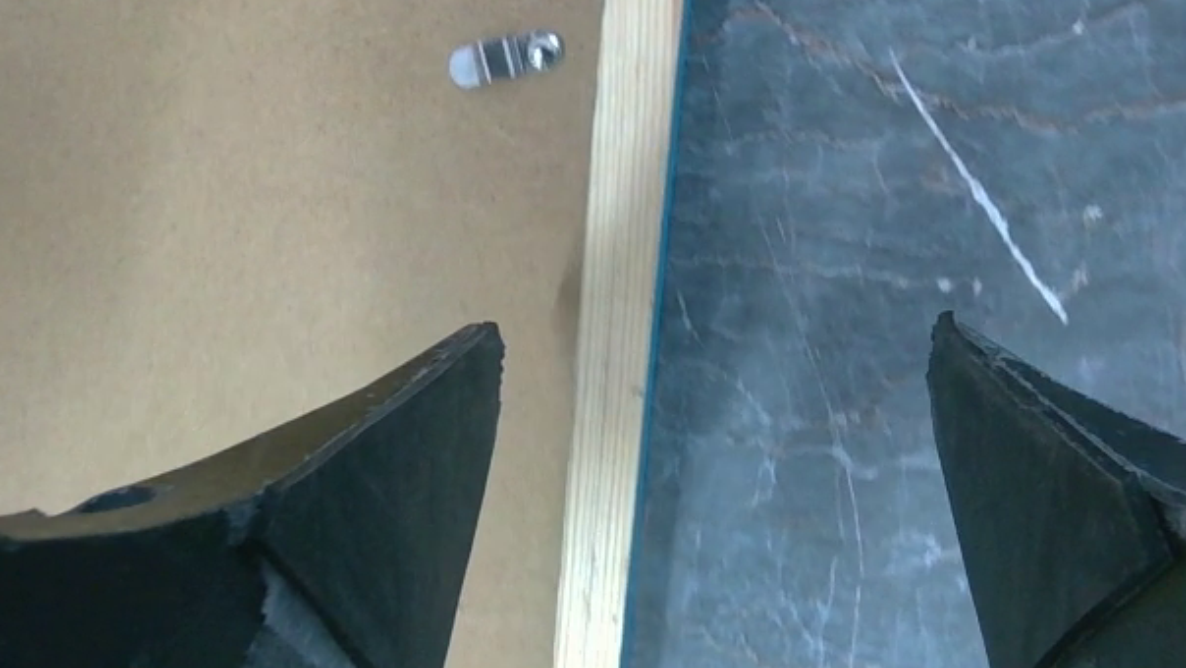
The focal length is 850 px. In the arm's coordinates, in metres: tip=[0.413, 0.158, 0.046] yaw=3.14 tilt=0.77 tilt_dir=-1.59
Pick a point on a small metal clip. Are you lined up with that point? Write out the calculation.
Small metal clip: pixel (509, 55)
Going straight down, the gripper lands at: (712, 302)
Gap right in the picture ≈ -0.040 m
Gap up in the picture ≈ 0.052 m
Picture right, in the arm's axes = (cos(yaw), sin(yaw)) = (cos(3.14), sin(3.14)) = (-1.000, 0.002)
Picture up, in the arm's axes = (-sin(yaw), cos(yaw)) = (-0.002, -1.000)
Move = gap right × picture right + gap up × picture up = -0.040 × (-1.000, 0.002) + 0.052 × (-0.002, -1.000) = (0.040, -0.052) m
Goal = tip + move = (0.413, 0.158) + (0.040, -0.052) = (0.453, 0.106) m
Distance to move = √(0.040² + (-0.052)²) = 0.066 m
Lined up (within 0.02 m)? 0.066 ≥ 0.02, so no
